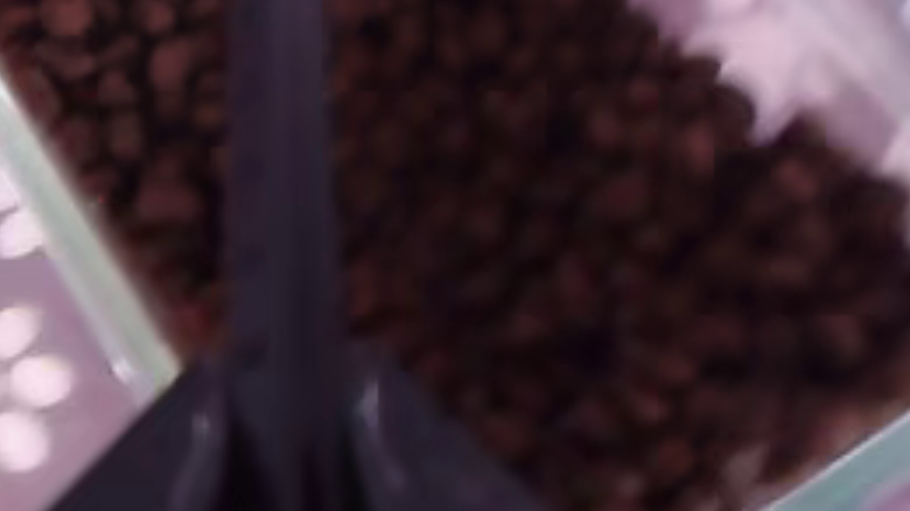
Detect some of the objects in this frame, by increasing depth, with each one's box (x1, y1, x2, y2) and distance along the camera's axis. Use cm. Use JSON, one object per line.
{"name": "brown coffee bean", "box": [133, 172, 206, 228], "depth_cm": 25.3}
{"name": "brown coffee bean", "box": [147, 38, 196, 94], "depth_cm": 26.0}

